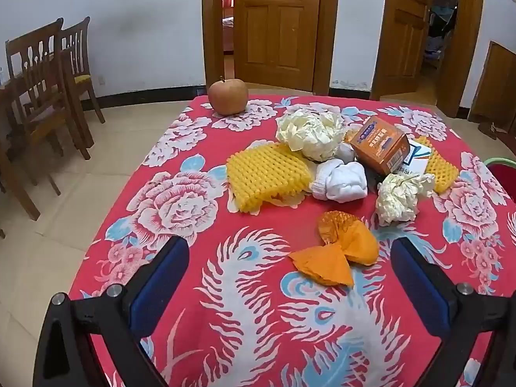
Input: Of the apple at (228, 96) and the orange paper wrapper at (337, 251), which is physically wider?
Output: apple
Input: Moving the apple at (228, 96) toward the orange carton at (380, 145): is that a move to the left or to the right in this view?
Output: right
Input: Considering only the image's vertical axis, to reach the orange carton at (380, 145), which way does the orange paper wrapper at (337, 251) need to move?
Output: up
Input: From the camera's view, to reach the apple at (228, 96), which way must the orange paper wrapper at (337, 251) travel horizontally?
Output: left
